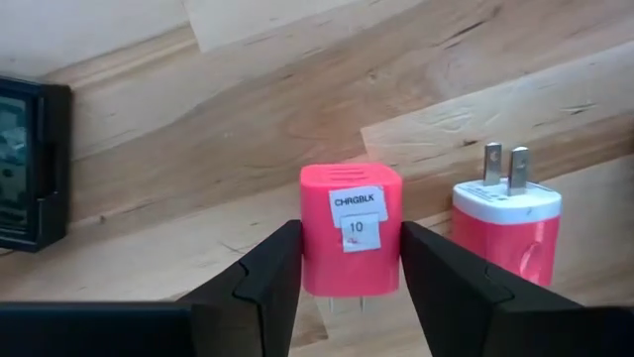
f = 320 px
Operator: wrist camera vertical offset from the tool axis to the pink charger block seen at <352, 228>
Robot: 0.008 m up.
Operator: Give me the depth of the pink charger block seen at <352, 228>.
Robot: Roughly 0.098 m.
